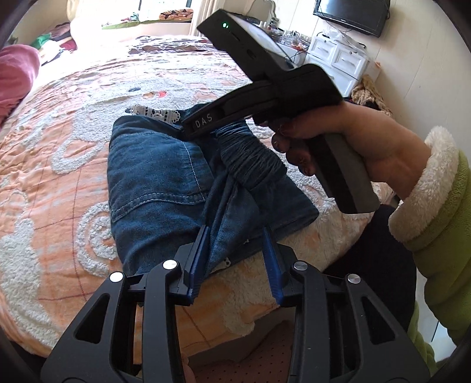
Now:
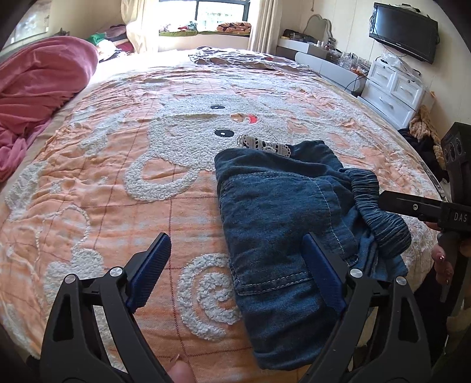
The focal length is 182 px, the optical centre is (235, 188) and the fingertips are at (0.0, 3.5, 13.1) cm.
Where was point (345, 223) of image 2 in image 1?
[205, 161]
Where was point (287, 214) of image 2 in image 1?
[148, 152]
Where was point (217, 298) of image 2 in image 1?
[102, 237]
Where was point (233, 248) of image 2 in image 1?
[109, 186]
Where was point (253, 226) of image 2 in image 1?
[123, 164]
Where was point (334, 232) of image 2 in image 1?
[193, 167]
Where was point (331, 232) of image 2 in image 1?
[190, 168]
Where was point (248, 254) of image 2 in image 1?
[117, 185]
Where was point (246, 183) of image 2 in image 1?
[126, 138]
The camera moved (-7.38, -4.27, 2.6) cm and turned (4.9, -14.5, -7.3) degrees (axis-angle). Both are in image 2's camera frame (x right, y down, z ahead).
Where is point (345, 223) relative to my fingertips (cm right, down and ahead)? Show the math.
In image 1: (205, 161)
Lens distortion: too large to triangulate
Estimated depth ≈ 12.2 cm
Right of the camera ≈ 8.7 cm
Down from the camera ≈ 2.8 cm
Offset = (right, down, depth) - fingertips = (8.7, 2.8, 12.2) - (0.0, 3.5, 13.1) = (8.7, -0.7, -0.9) cm
Is that point where the fingertips would close? no
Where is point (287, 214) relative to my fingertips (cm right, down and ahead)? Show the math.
In image 1: (148, 152)
Lens distortion: too large to triangulate
Estimated depth ≈ 12.4 cm
Right of the camera ≈ 3.7 cm
Down from the camera ≈ 1.8 cm
Offset = (right, down, depth) - fingertips = (3.7, 1.8, 12.4) - (0.0, 3.5, 13.1) = (3.7, -1.7, -0.7) cm
Is that point where the fingertips would close? maybe
